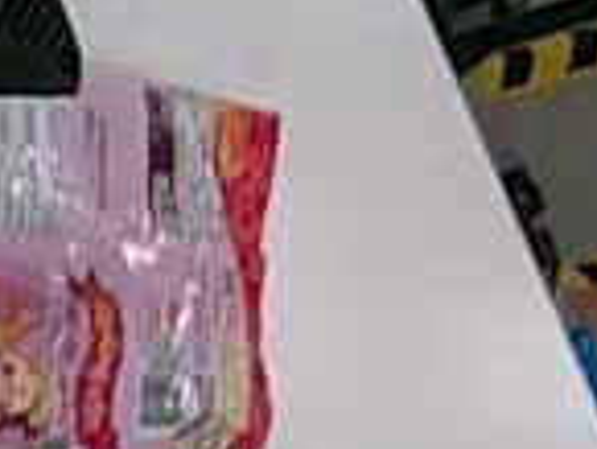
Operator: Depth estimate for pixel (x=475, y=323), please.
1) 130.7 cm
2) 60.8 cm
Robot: 2
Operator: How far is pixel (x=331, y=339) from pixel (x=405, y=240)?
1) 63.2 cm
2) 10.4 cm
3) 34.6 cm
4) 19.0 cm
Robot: 2
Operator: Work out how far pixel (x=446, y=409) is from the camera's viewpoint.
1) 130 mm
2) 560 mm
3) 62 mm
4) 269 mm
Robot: 2
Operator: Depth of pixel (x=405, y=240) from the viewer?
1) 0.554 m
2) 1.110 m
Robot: 1
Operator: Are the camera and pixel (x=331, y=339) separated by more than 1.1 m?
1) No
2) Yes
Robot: 1
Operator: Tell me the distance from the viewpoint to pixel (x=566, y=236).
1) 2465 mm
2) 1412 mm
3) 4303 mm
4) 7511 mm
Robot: 1
